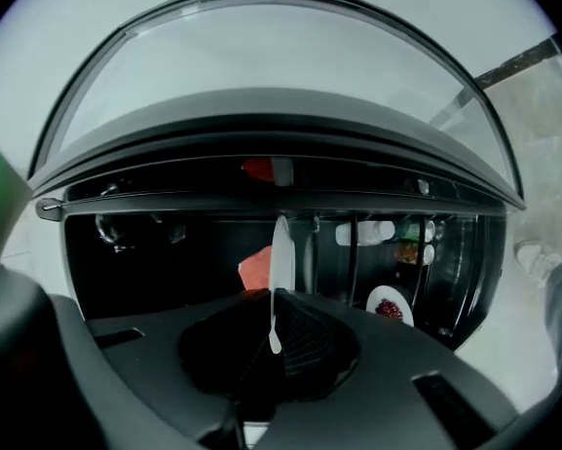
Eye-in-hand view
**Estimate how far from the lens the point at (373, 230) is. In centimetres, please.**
26.8 centimetres from the camera.

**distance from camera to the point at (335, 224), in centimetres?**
The depth is 41.5 centimetres.

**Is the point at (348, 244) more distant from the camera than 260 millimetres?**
yes

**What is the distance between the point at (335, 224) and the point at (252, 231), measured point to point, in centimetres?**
Looks like 23.7 centimetres.

